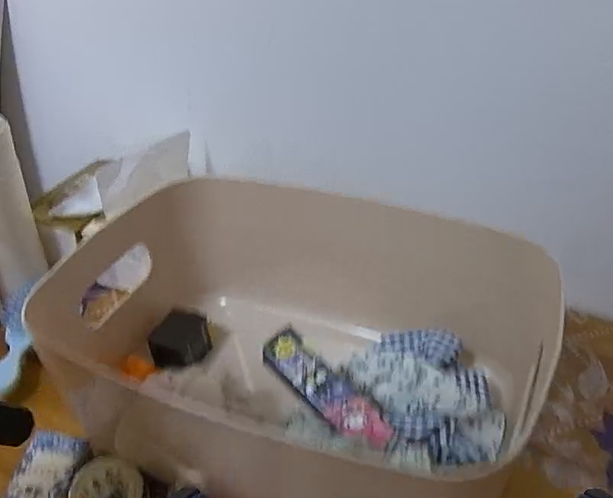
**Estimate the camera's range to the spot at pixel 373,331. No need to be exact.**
17 inches

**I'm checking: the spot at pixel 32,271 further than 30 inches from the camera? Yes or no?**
no

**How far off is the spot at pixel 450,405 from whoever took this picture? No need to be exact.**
13 inches

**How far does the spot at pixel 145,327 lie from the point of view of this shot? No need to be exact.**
17 inches

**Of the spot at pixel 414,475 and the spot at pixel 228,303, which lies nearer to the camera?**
the spot at pixel 414,475

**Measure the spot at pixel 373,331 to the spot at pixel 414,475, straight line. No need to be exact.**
9 inches

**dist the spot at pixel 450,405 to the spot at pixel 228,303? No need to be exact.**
9 inches

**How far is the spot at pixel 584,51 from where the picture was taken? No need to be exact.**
14 inches

